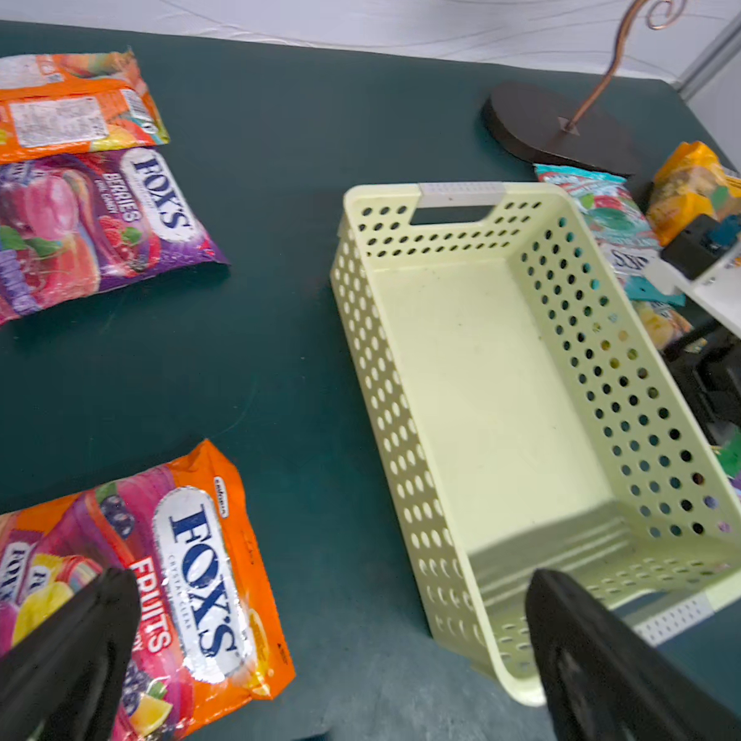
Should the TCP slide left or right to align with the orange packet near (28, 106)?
Relative to the end effector, the orange packet near (28, 106) falls on the left.
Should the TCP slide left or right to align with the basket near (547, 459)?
Relative to the end effector, the basket falls on the right.
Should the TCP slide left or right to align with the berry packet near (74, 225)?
Relative to the end effector, the berry packet near (74, 225) falls on the left.
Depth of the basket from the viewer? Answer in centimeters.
The image puts the basket at a depth of 33.1 centimeters.
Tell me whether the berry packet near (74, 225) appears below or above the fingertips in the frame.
The berry packet near (74, 225) appears above the fingertips in the frame.
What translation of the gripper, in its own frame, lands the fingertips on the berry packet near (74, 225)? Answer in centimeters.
In the end effector's own frame, reaching the berry packet near (74, 225) takes a move of 17.7 centimeters to the left, 3.6 centimeters up and 23.0 centimeters forward.
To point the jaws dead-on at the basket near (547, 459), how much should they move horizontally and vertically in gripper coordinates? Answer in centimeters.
To center the basket near (547, 459) on the tool axis, the gripper moves 17.1 centimeters to the right and 12.8 centimeters down.
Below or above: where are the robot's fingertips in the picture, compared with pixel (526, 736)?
In the picture, the robot's fingertips are above pixel (526, 736).
